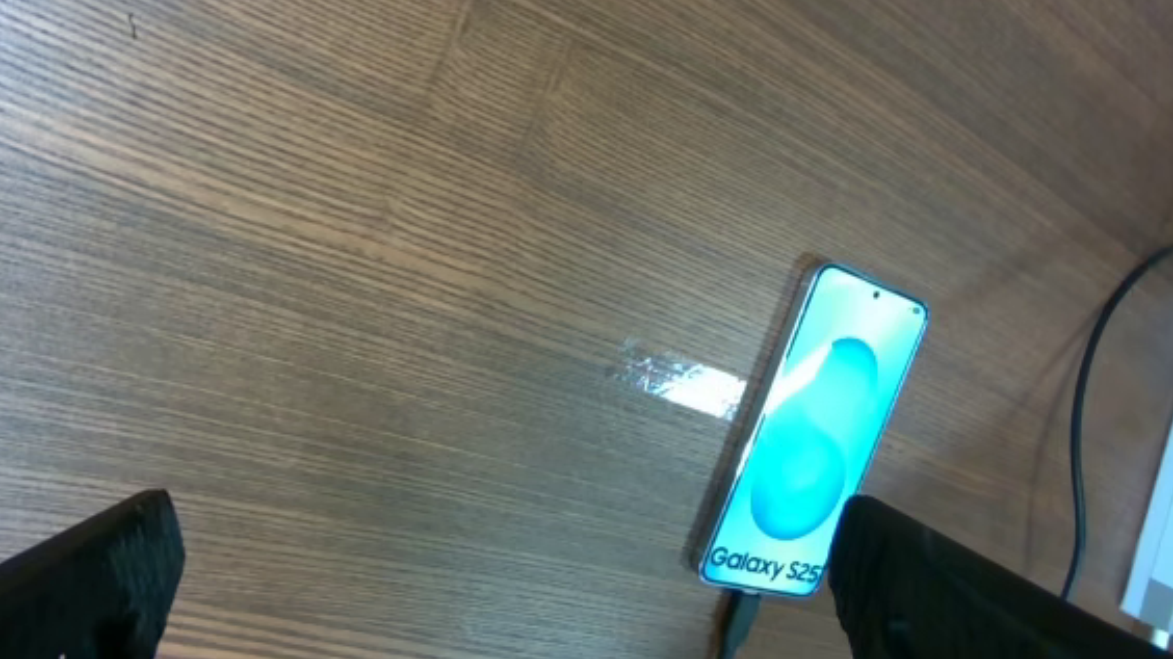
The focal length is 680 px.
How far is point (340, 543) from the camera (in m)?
0.235
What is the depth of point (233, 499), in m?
0.219
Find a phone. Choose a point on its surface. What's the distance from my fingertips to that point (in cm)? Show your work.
Where the fingertips would meet: pixel (510, 529), depth ≈ 9.5 cm
Phone: pixel (855, 333), depth ≈ 28.6 cm
Ahead = object depth - fingertip depth = 28.6 - 9.5 = 19.1 cm
Right of the fingertips ≈ 14.5 cm
Down from the fingertips ≈ -1.6 cm
Total distance = sqrt(ahead^2 + right^2 + down^2) = sqrt(19.1^2 + 14.5^2 + (-1.6)^2) = 24.0 cm
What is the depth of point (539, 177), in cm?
23.5
